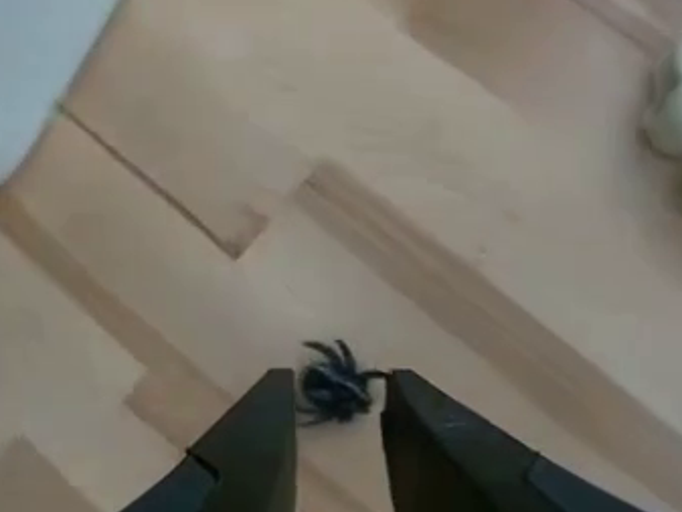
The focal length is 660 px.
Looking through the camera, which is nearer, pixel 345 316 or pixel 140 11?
pixel 345 316

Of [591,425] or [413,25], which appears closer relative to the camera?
[591,425]

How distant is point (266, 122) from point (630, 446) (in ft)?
0.465

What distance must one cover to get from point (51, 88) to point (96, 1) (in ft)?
0.100

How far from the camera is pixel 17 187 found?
0.213 metres

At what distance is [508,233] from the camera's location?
0.196 meters

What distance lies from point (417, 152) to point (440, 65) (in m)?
0.028

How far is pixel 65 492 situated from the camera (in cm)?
19.7

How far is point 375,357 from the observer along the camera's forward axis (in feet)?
0.638

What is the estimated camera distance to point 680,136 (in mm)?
183

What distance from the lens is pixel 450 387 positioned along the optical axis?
7.54 inches

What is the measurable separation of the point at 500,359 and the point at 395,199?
5.6 centimetres

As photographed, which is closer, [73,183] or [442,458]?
[442,458]

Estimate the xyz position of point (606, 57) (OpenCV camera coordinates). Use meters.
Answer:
(0.077, -0.057, 0.201)

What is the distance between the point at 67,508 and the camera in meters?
0.196

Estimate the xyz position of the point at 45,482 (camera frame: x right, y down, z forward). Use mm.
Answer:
(-94, 72, 198)

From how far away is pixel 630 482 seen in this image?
0.601 feet
